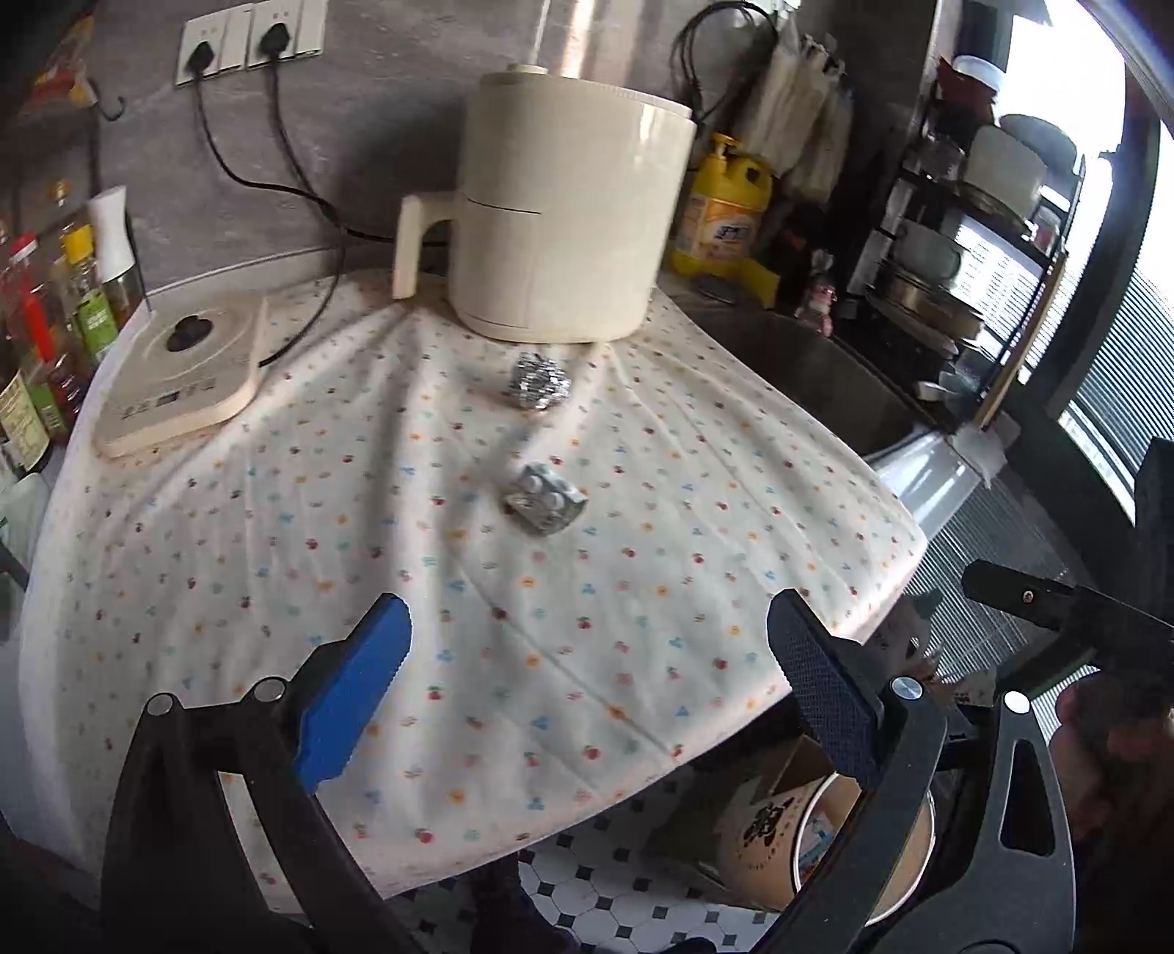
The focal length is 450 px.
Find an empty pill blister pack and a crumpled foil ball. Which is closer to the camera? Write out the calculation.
Empty pill blister pack: at (545, 500), depth ≈ 26.6 cm
Crumpled foil ball: at (540, 379), depth ≈ 32.6 cm
Depths: 26.6 < 32.6
Closer to the camera: empty pill blister pack
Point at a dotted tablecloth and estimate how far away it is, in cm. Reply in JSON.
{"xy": [294, 558], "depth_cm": 22.0}
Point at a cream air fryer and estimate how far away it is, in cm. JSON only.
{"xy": [566, 212], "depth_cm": 32.3}
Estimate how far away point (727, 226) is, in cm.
60.1
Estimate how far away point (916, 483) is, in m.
0.402
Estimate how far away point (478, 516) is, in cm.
26.9
